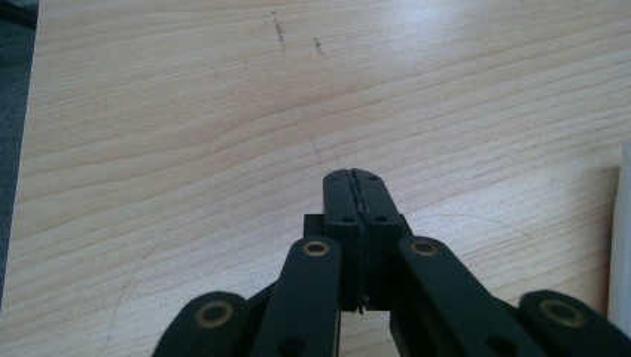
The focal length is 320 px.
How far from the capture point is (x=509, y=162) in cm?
15.9

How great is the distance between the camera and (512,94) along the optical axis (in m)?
0.178

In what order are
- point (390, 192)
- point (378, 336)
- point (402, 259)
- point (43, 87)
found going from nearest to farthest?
point (402, 259) < point (378, 336) < point (390, 192) < point (43, 87)

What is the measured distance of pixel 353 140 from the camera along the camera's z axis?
166 millimetres

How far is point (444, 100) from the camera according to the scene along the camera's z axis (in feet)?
0.579

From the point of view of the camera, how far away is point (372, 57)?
192 mm

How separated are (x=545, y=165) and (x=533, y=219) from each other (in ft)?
0.102

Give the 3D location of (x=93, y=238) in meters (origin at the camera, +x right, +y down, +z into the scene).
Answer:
(-0.101, 0.027, 0.146)

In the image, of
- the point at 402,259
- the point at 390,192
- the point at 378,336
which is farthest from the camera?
the point at 390,192

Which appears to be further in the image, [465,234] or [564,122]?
[564,122]

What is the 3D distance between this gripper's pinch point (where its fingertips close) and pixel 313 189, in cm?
4.2

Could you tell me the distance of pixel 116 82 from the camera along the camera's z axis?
0.187 meters

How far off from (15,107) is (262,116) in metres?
1.372

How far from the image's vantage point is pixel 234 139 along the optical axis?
0.552ft

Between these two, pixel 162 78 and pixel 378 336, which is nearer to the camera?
pixel 378 336

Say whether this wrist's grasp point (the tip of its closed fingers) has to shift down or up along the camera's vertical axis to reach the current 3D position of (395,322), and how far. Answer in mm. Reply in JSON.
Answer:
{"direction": "down", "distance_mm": 27}

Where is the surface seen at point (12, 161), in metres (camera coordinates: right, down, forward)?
(-0.941, -0.054, 0.996)

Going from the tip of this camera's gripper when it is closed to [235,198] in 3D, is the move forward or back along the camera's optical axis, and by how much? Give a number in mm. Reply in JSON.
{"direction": "forward", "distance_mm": 40}

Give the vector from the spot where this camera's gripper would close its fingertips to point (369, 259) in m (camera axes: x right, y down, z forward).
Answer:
(0.004, 0.012, -0.035)

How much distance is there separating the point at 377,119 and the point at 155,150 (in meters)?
0.117

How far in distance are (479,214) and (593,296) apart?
0.170 feet

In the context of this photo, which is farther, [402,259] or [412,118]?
[412,118]

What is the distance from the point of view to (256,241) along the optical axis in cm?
14.3

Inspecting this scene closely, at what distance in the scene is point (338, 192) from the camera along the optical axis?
0.305 ft

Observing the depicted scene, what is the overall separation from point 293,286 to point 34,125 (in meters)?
0.194

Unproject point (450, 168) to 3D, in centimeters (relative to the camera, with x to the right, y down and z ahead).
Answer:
(6.6, -0.5, 15.8)

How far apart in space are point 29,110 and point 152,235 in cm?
11.3
